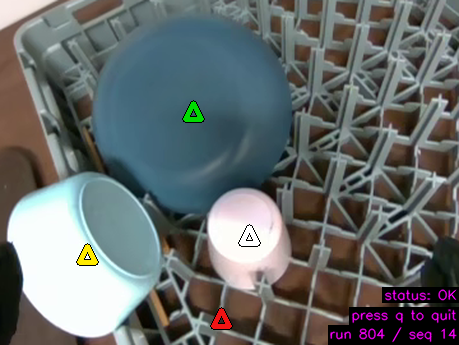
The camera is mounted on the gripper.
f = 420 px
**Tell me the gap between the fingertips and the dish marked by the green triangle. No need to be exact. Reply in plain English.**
About 27 centimetres from the dish marked by the green triangle.

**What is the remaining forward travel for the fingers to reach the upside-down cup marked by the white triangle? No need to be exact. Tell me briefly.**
Around 17 centimetres to go.

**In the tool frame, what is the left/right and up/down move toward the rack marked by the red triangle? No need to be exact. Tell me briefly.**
Approximately 0 centimetres to the right and 25 centimetres down.

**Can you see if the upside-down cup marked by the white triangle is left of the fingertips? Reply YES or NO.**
NO

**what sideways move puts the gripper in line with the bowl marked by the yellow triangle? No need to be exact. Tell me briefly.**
Something like 8 centimetres to the left.

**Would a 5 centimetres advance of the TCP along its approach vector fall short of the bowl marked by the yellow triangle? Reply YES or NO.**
YES

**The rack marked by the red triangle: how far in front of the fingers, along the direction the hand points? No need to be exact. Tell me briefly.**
Approximately 20 centimetres.

